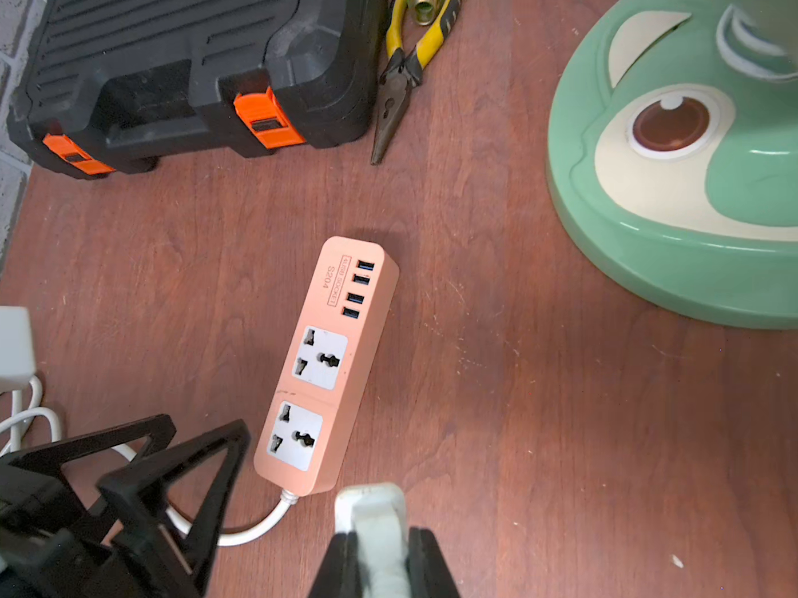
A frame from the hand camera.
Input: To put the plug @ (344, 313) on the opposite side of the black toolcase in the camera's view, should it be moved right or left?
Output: Left
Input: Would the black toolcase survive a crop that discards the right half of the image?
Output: Yes
